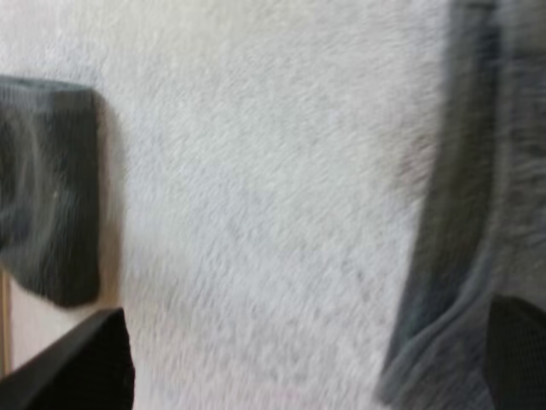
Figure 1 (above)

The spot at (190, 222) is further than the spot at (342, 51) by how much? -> 78 millimetres
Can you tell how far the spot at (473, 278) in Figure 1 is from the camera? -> 163 millimetres
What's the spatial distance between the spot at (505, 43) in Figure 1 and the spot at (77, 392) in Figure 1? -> 135 millimetres
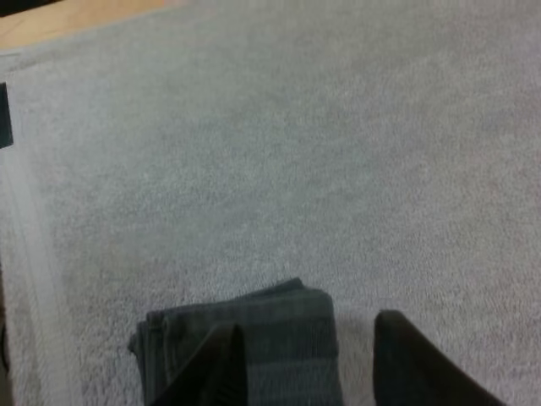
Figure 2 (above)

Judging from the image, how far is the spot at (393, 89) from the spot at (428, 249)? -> 136 millimetres
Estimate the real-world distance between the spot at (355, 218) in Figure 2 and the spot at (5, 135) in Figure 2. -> 295 millimetres
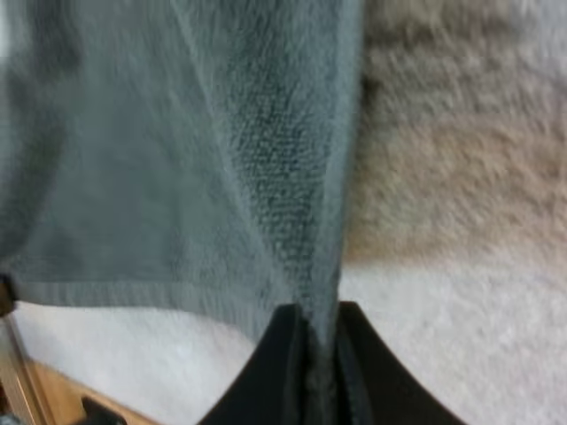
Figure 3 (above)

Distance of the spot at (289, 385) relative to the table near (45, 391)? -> 611 millimetres
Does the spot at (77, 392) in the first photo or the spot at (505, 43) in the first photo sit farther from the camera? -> the spot at (505, 43) in the first photo
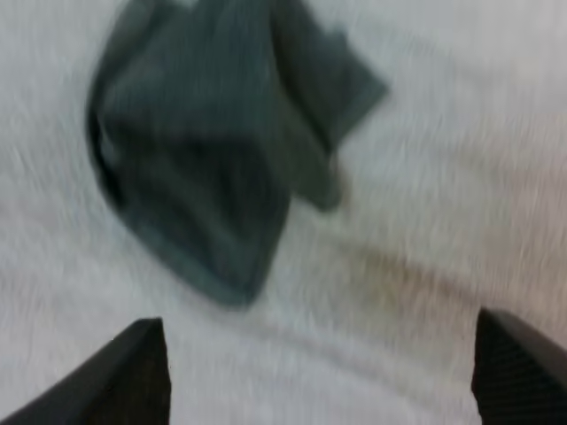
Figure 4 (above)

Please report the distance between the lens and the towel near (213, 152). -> 278 millimetres
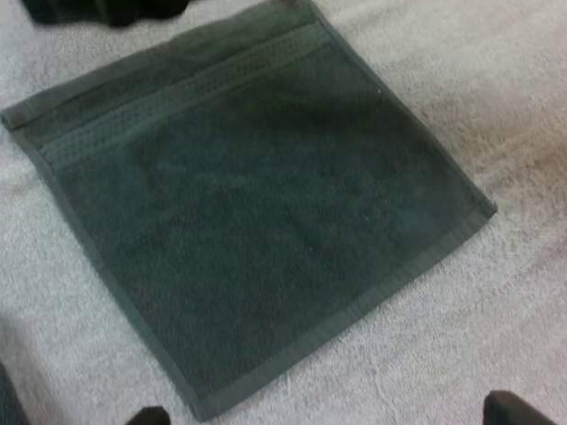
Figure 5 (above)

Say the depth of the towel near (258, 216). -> 354 millimetres
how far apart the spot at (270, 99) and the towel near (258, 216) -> 92 millimetres
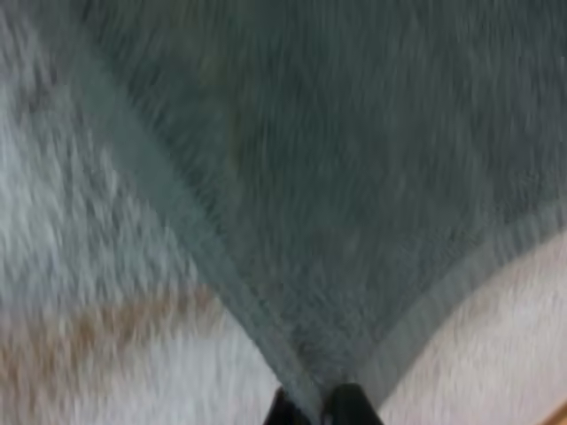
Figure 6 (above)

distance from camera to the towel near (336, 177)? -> 138 millimetres
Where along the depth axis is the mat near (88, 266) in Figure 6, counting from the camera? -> 113 millimetres
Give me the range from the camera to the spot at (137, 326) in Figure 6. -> 122 millimetres
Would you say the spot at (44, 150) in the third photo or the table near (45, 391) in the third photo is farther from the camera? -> the table near (45, 391) in the third photo
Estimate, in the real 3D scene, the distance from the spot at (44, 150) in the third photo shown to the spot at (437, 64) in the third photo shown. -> 199 millimetres
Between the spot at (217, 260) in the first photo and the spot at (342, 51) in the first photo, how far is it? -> 113 millimetres
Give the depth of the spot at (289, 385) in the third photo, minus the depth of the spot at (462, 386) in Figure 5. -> -265 millimetres
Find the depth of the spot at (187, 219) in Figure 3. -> 210 millimetres
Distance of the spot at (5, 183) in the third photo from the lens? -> 297 millimetres
